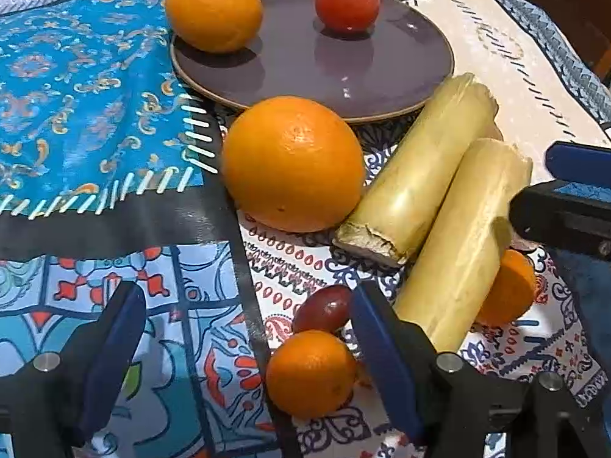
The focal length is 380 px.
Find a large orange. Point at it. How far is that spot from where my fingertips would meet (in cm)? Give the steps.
Where the fingertips would meet: pixel (249, 289), depth ≈ 13.1 cm
Large orange: pixel (291, 157), depth ≈ 14.2 cm
Ahead = object depth - fingertip depth = 14.2 - 13.1 = 1.1 cm
Right of the fingertips ≈ 1.6 cm
Down from the fingertips ≈ -4.8 cm
Total distance = √(ahead² + right² + down²) = √(1.1² + 1.6² + (-4.8)²) = 5.2 cm
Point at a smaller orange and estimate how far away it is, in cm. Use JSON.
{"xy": [311, 374], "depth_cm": 11.5}
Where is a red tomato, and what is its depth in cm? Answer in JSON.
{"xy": [348, 2], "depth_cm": 23.8}
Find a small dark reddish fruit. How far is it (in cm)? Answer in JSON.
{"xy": [325, 310], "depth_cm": 14.0}
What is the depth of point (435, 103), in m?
0.167
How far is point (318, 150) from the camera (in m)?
0.144
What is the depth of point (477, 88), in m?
0.160
